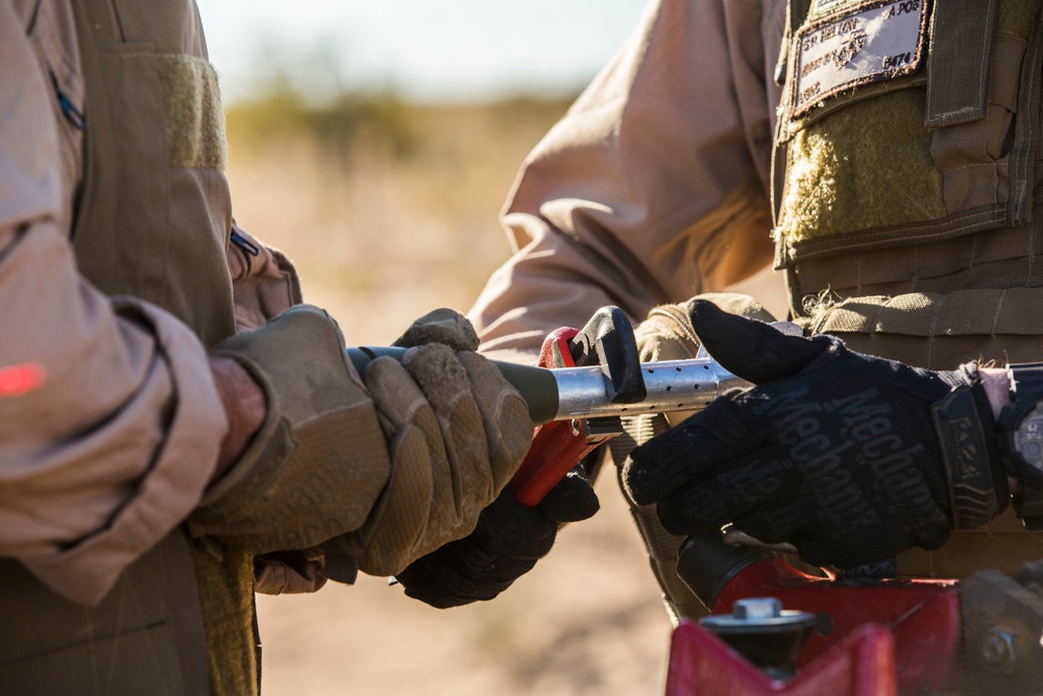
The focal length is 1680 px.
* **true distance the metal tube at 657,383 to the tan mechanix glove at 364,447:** 178 mm
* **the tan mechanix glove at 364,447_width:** 131 mm
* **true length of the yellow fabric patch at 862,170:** 117 mm
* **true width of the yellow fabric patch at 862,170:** 81 mm
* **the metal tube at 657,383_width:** 26 mm
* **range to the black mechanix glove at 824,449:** 872 mm
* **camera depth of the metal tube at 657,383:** 906 mm
